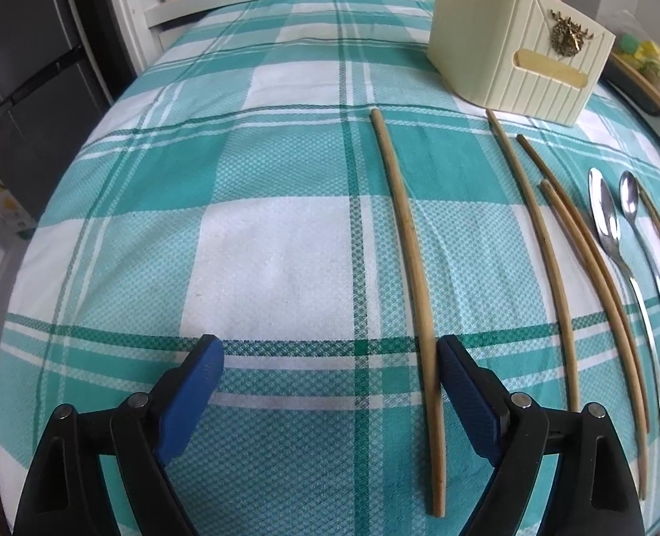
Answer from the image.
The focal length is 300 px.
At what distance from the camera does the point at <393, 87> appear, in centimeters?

Maybe 21.2 centimeters.

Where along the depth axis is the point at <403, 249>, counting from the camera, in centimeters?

Somewhere near 13.7 centimeters.

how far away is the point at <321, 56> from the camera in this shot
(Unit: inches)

Its depth is about 9.6 inches.

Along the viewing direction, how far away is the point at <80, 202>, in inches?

6.3 inches from the camera.

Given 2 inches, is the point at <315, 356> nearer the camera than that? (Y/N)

N.

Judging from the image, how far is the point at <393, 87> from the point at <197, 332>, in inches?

Looks like 9.1 inches.

